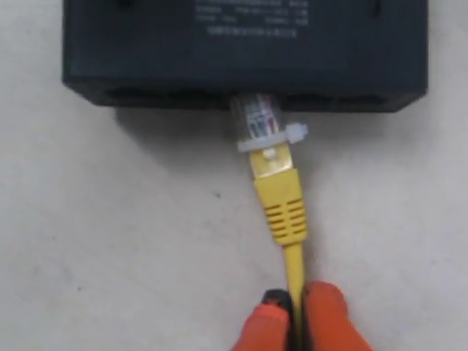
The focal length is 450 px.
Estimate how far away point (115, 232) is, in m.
0.130
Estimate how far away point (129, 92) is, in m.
0.104
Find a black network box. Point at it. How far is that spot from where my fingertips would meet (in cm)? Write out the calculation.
Where the fingertips would meet: pixel (298, 328), depth ~ 12.0 cm
Black network box: pixel (244, 47), depth ~ 9.9 cm
Ahead = object depth - fingertip depth = 9.9 - 12.0 = -2.1 cm
Right of the fingertips ~ -1.2 cm
Down from the fingertips ~ -6.7 cm
Distance = sqrt(ahead**2 + right**2 + down**2) = sqrt((-2.1)**2 + (-1.2)**2 + (-6.7)**2) = 7.1 cm
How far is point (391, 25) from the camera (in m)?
0.104
